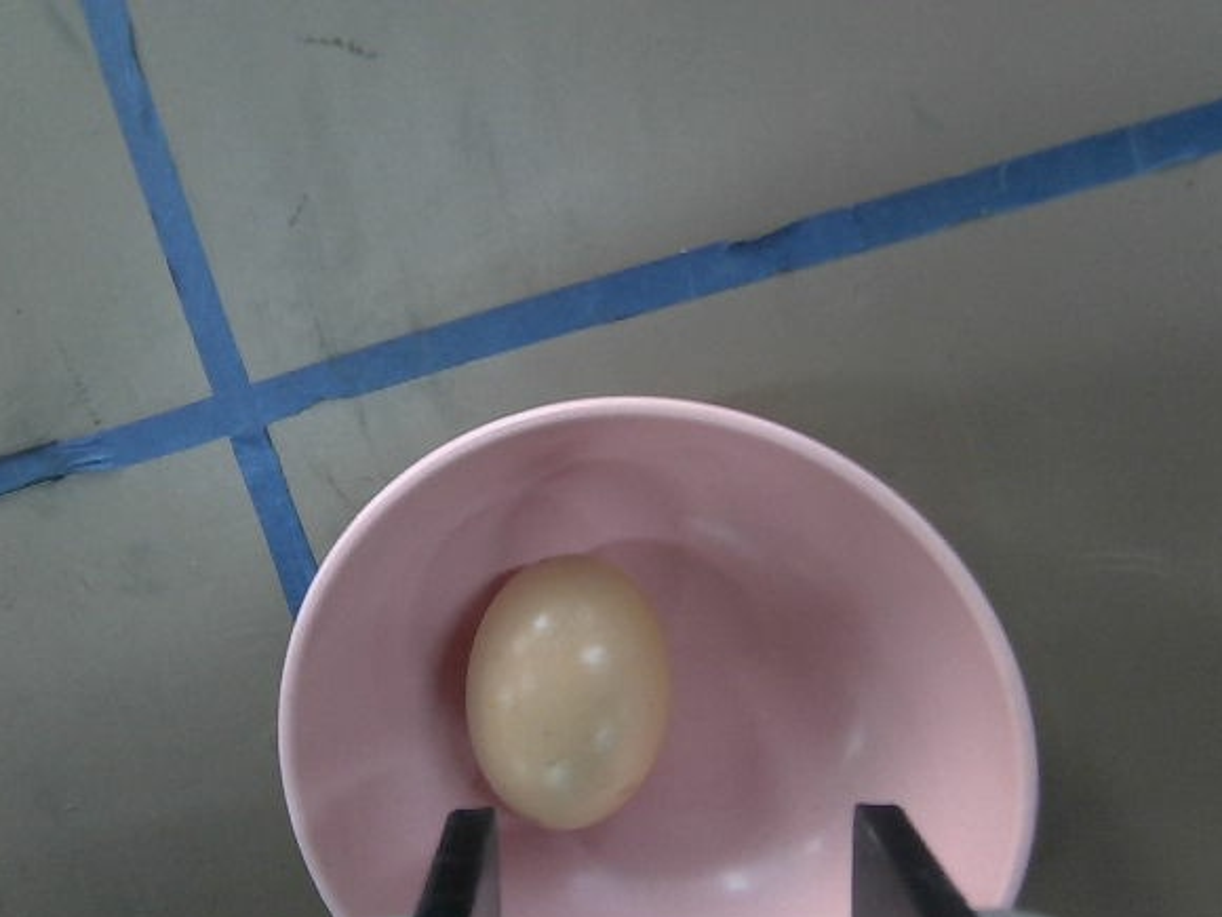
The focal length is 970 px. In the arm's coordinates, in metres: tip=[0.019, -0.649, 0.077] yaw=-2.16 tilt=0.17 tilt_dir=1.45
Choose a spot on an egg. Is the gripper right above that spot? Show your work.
Egg: at (569, 662)
Spot straight below the gripper: (692, 713)
Gap right in the image ~ -0.023 m
Gap up in the image ~ 0.020 m
Image right, in the arm's axes = (cos(yaw), sin(yaw)) = (cos(-2.16), sin(-2.16)) = (-0.556, -0.831)
Image up, in the arm's axes = (-sin(yaw), cos(yaw)) = (0.831, -0.556)
Move = gap right * image right + gap up * image up = -0.023 * (-0.556, -0.831) + 0.020 * (0.831, -0.556) = (0.029, 0.008) m
New position = tip + move = (0.019, -0.649) + (0.029, 0.008) = (0.048, -0.641) m
Distance to move = sqrt(0.029**2 + 0.008**2) = 0.030 m
Lined up (within 0.02 m)? 0.030 >= 0.02, so no
